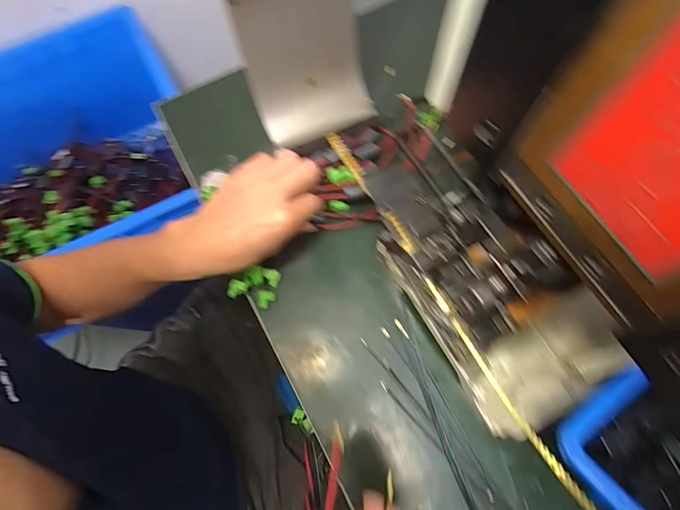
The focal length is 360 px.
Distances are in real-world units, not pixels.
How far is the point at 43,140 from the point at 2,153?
0.073 metres

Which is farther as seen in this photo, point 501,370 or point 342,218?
point 342,218

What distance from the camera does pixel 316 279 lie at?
16.37 inches

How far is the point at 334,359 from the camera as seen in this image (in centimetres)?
38.8

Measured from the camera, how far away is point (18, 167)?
0.692 meters

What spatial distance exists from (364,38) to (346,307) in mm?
302

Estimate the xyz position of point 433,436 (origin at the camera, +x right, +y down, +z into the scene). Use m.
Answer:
(0.092, 0.181, 0.355)

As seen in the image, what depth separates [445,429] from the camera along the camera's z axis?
1.186 feet

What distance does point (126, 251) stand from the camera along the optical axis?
0.351 meters

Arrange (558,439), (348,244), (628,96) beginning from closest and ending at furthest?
(628,96) → (558,439) → (348,244)

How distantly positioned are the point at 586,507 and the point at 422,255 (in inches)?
8.21

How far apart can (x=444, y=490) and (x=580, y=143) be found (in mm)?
335

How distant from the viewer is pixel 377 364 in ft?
1.261

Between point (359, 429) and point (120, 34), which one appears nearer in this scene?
point (359, 429)

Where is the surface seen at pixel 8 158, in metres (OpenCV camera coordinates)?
(-0.628, -0.182, 0.677)

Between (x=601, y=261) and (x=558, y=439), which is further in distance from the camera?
(x=558, y=439)

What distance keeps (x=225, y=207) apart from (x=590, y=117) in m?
0.289

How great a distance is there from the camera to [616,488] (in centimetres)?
27.6

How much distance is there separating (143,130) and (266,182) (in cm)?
52.5

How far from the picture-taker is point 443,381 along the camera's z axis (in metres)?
0.382

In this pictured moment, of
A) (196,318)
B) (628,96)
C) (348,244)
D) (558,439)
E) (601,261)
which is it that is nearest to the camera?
(628,96)

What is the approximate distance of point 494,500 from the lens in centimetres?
34.0

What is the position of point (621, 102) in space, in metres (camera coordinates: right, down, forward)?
(0.082, -0.045, 0.105)
